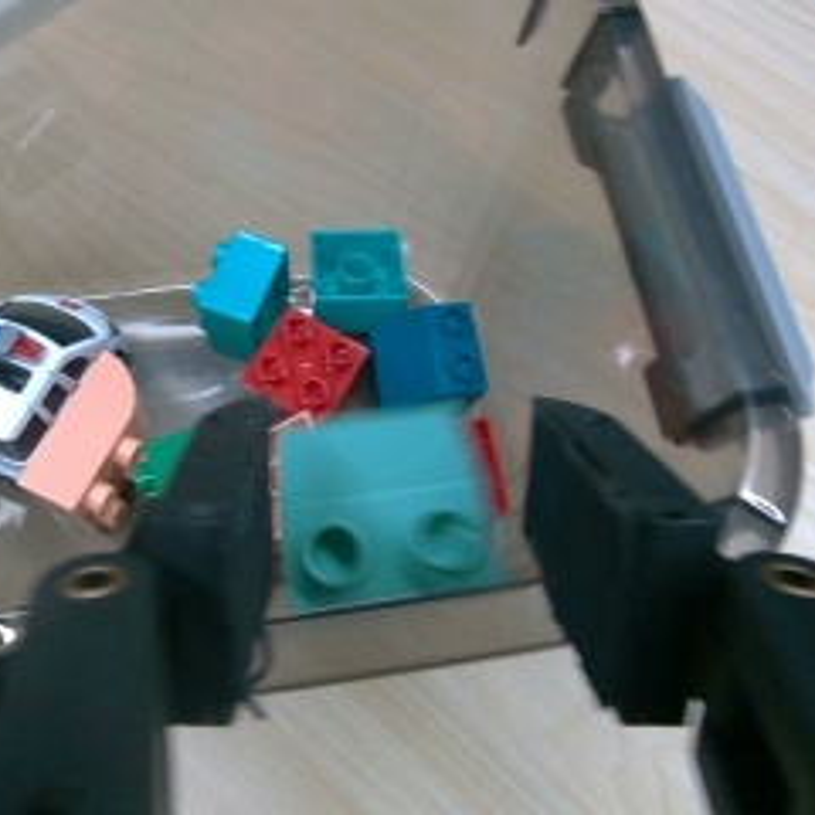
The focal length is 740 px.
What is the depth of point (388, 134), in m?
0.31
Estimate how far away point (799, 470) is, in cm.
12.5
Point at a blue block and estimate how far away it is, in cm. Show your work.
Position in the image: (432, 351)
Opposite edges: (374, 365), (479, 350)
Size in the image = √((479 − 374)² + (365 − 350)²) = 106 px
Physical size ≈ 3.4 cm
Distance from the camera = focal length × physical size ÷ size in the image = 740 × 3.4 ÷ 106 = 23.7 cm
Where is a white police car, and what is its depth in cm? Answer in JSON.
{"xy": [8, 375], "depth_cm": 21.6}
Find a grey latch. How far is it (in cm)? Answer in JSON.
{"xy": [691, 256], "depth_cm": 14.2}
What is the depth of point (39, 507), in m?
0.24
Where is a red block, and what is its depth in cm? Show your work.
Position in the image: (303, 361)
Opposite edges: (265, 342), (350, 393)
Size in the image = √((350 − 265)² + (393 − 342)²) = 99 px
Physical size ≈ 3.2 cm
Distance from the camera = focal length × physical size ÷ size in the image = 740 × 3.2 ÷ 99 = 23.9 cm
